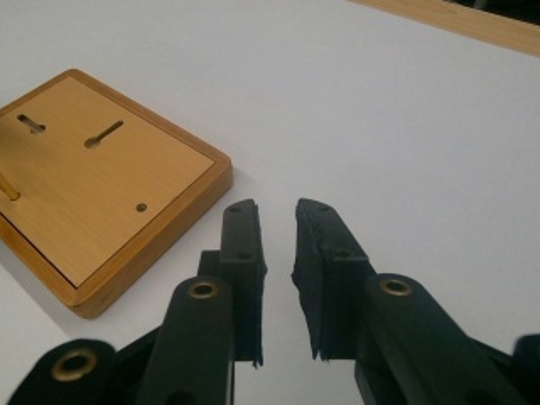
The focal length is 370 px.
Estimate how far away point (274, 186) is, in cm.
23.7
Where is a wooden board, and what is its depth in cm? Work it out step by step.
Location: (118, 193)
Opposite edges: (5, 242), (141, 106)
Span in pixels = sqrt((141 - 5)**2 + (242 - 106)**2) = 192 px
Physical span ~ 12.0 cm
Depth = focal length * physical span / span in pixels = 370 * 12.0 / 192 = 23.1 cm
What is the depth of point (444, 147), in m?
0.248
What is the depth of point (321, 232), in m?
0.087
